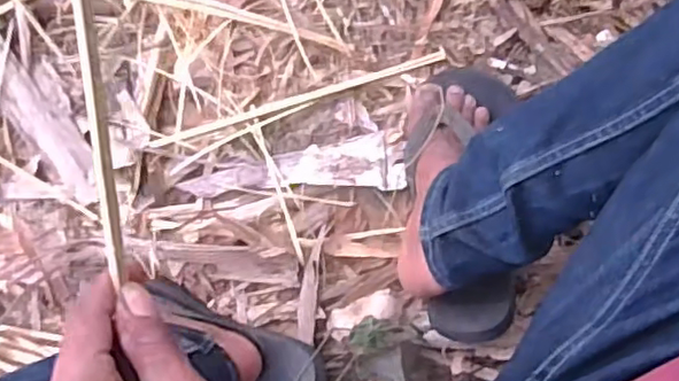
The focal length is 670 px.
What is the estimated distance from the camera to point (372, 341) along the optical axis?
0.584 m

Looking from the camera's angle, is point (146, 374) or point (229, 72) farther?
point (229, 72)

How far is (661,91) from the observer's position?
1.249 feet

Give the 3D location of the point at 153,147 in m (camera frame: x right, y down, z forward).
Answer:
(-0.180, -0.043, 0.694)

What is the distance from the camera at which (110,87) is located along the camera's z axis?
74.0 cm

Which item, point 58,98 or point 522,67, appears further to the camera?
point 58,98

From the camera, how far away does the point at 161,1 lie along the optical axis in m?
0.705

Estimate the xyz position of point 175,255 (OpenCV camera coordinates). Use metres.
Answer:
(-0.165, 0.066, 0.718)

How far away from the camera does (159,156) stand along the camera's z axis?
70.5 cm

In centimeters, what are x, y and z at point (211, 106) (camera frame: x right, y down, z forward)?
(-12.5, -8.5, 70.0)

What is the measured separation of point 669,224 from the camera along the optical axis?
366 mm

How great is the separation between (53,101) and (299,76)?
0.846 ft

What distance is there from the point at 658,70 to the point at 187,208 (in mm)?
477

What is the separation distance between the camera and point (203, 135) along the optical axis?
696 mm

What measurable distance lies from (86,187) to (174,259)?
0.407 feet

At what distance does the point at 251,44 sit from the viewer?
70.4cm

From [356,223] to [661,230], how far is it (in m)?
0.351

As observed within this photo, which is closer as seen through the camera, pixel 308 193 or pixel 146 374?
pixel 146 374

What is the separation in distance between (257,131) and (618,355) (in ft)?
1.380

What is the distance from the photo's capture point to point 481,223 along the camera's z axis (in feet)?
1.688

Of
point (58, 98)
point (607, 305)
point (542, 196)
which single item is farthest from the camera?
point (58, 98)

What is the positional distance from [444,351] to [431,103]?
23.4 centimetres

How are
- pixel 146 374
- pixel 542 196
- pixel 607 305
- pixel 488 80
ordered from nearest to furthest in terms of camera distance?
pixel 146 374, pixel 607 305, pixel 542 196, pixel 488 80
